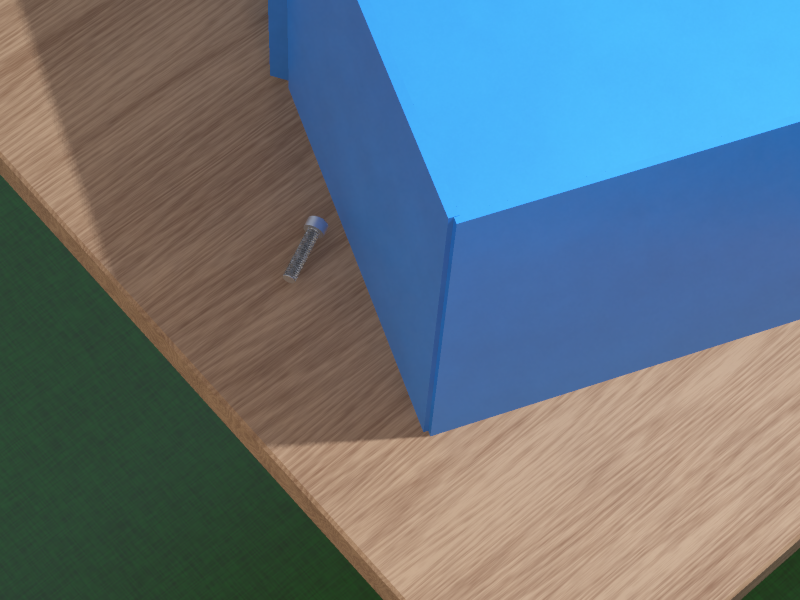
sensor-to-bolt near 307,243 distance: 120.3 centimeters.
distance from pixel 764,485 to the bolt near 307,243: 28.0 centimeters.
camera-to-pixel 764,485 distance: 115.9 centimeters.
